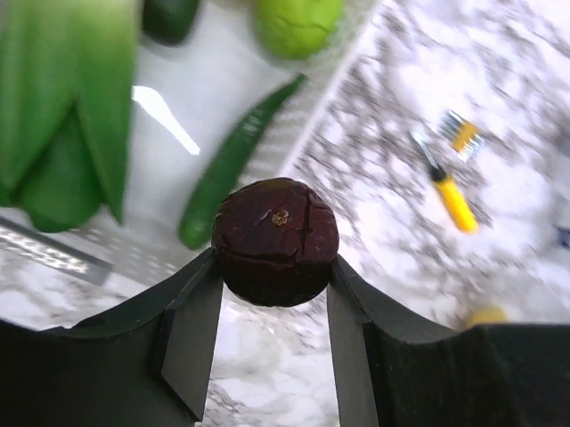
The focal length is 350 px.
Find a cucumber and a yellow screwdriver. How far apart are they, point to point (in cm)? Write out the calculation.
Cucumber: at (218, 181), depth: about 26.9 cm
Yellow screwdriver: at (454, 200), depth: about 39.2 cm
Gap across the image: about 24.2 cm
Depth gap = 39.2 - 26.9 = 12.3 cm
Distance = sqrt(gap across the image^2 + depth gap^2) = sqrt(24.2^2 + 12.3^2) = 27.1 cm
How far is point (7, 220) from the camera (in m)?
0.249
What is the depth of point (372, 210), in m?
0.369
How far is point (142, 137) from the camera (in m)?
0.273
